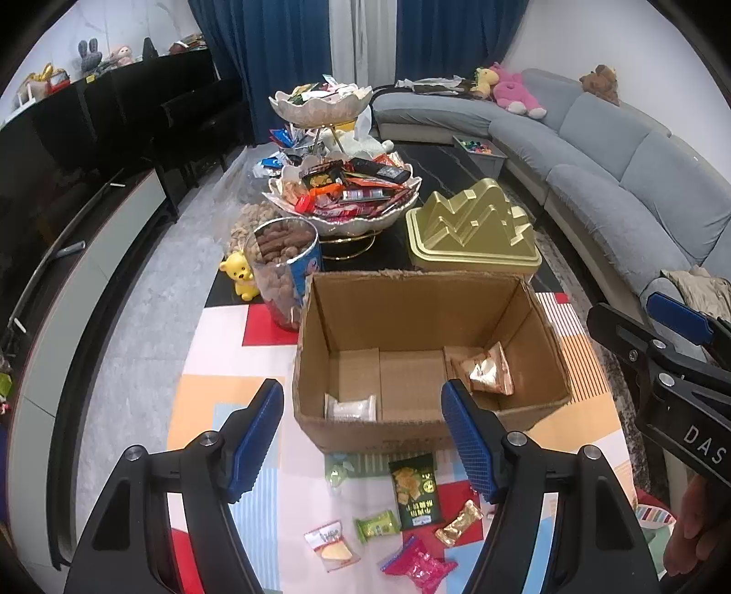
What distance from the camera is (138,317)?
963mm

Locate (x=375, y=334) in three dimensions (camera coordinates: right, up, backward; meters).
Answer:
(0.017, -0.029, -0.346)

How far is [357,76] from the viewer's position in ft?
5.709

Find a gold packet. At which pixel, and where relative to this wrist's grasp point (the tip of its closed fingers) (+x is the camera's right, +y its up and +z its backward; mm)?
(487, 371), offset (147, -37, -172)

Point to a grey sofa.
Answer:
(639, 173)

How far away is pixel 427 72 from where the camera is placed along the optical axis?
1.752 metres

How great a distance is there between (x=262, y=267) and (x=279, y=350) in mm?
139

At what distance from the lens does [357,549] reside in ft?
0.761

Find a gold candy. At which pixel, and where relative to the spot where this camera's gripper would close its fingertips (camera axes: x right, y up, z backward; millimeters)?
[459,527], offset (111, -214, -106)

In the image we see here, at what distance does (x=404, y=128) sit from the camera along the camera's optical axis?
1.524 m

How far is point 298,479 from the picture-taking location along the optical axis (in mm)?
287

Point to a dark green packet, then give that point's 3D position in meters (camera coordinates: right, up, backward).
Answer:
[415, 490], at (0.061, -0.203, -0.267)

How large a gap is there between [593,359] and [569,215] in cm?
87.7

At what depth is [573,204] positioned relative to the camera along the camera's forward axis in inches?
33.02

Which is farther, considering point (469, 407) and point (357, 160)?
point (357, 160)

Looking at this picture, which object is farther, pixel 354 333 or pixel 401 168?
pixel 401 168

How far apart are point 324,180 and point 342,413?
429mm

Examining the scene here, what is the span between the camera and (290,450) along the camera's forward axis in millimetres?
309

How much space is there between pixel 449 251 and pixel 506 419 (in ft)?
0.779

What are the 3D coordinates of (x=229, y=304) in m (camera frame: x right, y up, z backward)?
(-0.232, 0.011, -0.452)

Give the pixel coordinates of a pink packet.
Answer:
(417, 566)

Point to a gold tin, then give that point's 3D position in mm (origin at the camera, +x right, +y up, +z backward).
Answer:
(470, 228), at (145, 110, -346)

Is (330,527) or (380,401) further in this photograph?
(380,401)
